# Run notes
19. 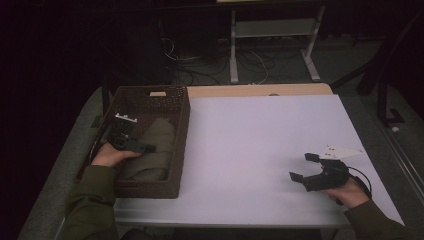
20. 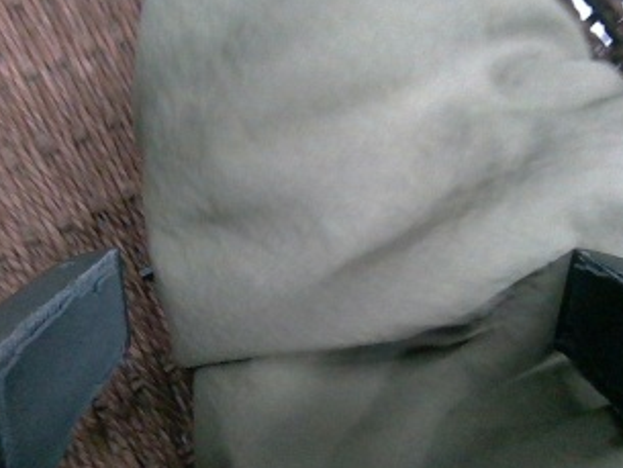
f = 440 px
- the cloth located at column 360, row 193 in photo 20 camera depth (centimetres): 9
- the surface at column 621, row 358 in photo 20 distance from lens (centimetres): 7
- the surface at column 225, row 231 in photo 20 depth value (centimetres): 9
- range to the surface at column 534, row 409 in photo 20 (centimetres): 8
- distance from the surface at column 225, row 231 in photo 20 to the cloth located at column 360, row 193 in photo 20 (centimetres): 3
